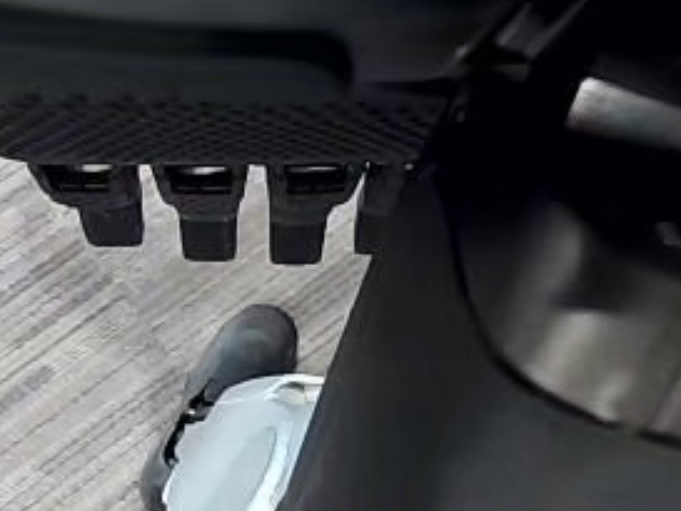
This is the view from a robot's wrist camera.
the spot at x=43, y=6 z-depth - 64 millimeters
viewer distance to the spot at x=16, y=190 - 558 millimeters
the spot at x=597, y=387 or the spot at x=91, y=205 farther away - The spot at x=91, y=205
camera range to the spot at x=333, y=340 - 595 millimeters
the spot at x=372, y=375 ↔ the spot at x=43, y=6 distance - 53 millimeters
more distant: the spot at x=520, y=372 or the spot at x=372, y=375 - The spot at x=372, y=375
